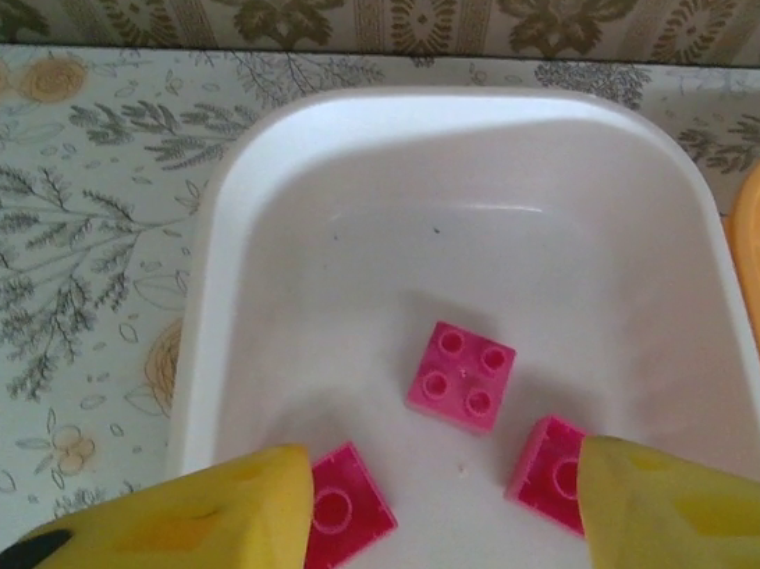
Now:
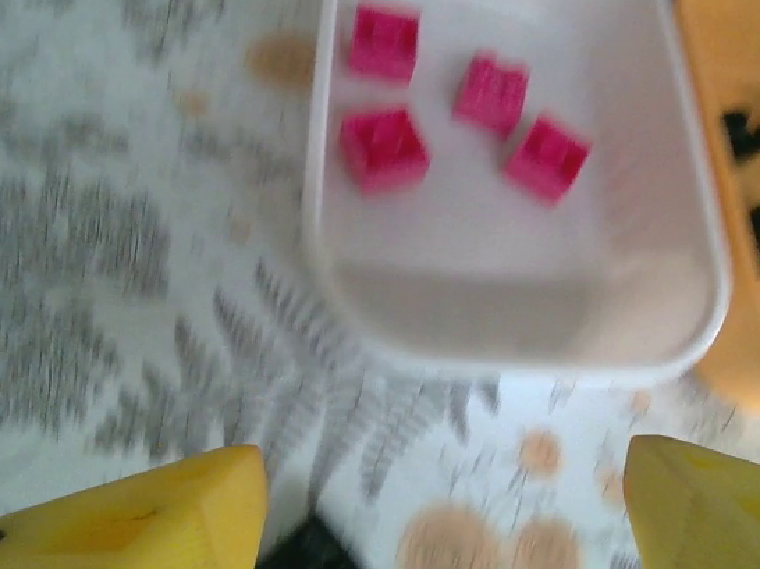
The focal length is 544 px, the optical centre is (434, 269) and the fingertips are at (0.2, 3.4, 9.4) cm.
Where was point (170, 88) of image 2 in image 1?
[51, 430]
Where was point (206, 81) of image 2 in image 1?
[96, 412]
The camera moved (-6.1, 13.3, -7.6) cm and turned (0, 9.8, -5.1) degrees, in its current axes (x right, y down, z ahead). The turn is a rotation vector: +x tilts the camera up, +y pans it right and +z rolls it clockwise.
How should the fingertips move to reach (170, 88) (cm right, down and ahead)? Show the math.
Match in image 1: (51, 430)
Lens distortion: small
Corrected for the turn = (51, 430) rotated by (0, -9.8, 5.1) degrees = (-125, 411)
Shift in y = 411 - 88 = 323 px
Pixels from centre = 411 - 269 = 142 px
Depth = (focal length * move down - pixels from centre * move ahead) / shift = (544 * 13.3 - 142 * (-7.6)) / 323 = (7235.2 - (-1079.2)) / 323 = 8314.4 / 323 = 25.7 cm
Right of the camera: about -12.7 cm
Down from the camera: about -8.7 cm
Offset = (right, down, depth) - fingertips = (-12.7, -8.7, 25.7) - (0.2, 3.4, 9.4) = (-12.9, -12.1, 16.3) cm
Would the fingertips close on that exact spot? no
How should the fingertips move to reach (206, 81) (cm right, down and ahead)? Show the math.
Match in image 1: (96, 412)
Lens distortion: small
Corrected for the turn = (96, 412) rotated by (0, -9.8, 5.1) degrees = (-64, 392)
Shift in y = 392 - 81 = 311 px
Pixels from centre = 392 - 269 = 123 px
Depth = (focal length * move down - pixels from centre * move ahead) / shift = (544 * 13.3 - 123 * (-7.6)) / 311 = (7235.2 - (-934.8)) / 311 = 8170 / 311 = 26.3 cm
Right of the camera = (x - centre x) * depth / focal length = (206 - 434) * 26.3 / 544 = -11.0 cm
Down from the camera = (y - centre y) * depth / focal length = (81 - 269) * 26.3 / 544 = -9.1 cm
Offset = (right, down, depth) - fingertips = (-11.0, -9.1, 26.3) - (0.2, 3.4, 9.4) = (-11.2, -12.5, 16.9) cm
Would the fingertips close on that exact spot? no
